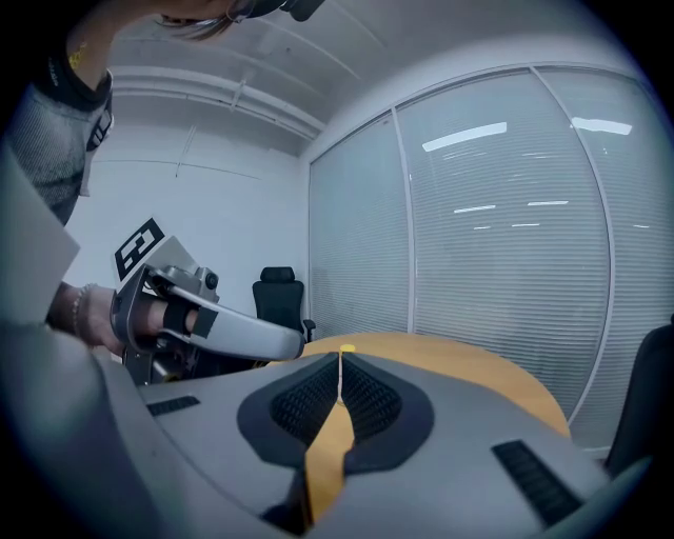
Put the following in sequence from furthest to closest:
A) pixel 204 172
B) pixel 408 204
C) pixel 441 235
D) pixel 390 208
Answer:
pixel 204 172 > pixel 390 208 > pixel 408 204 > pixel 441 235

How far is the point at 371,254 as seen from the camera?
1122 millimetres

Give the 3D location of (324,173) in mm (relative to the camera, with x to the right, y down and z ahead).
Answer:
(-141, -1008, 1485)

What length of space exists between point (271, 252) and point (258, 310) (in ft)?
2.067

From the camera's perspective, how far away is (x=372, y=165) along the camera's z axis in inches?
42.68

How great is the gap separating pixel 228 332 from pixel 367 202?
1211 mm

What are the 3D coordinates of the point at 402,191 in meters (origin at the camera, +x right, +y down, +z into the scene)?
(0.416, -0.518, 0.928)

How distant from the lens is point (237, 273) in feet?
4.702

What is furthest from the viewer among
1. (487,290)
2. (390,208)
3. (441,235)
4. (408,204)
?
(390,208)

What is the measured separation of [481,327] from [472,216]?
0.575 m

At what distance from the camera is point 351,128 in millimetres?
1183

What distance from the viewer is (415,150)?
839mm

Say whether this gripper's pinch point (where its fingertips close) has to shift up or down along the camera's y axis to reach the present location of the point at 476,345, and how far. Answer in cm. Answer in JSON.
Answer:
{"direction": "down", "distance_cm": 33.5}

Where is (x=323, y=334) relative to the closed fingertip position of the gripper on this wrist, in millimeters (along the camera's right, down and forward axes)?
(-140, 577, 1408)

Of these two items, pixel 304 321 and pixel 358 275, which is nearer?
pixel 358 275

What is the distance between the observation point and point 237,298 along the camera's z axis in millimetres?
1429

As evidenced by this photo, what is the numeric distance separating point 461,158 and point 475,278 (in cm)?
67.1

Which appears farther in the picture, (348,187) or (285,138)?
(285,138)

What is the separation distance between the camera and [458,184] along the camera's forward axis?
0.688m

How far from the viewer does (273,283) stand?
1566 mm

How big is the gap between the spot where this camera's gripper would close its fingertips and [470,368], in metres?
0.682

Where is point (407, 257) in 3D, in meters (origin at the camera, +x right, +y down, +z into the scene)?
(0.420, -0.083, 0.931)

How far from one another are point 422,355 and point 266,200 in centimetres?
193.8

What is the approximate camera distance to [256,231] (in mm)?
1554

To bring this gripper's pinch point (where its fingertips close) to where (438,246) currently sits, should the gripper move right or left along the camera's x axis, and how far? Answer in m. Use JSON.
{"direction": "right", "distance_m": 0.563}

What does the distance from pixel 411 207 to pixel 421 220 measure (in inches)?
4.09
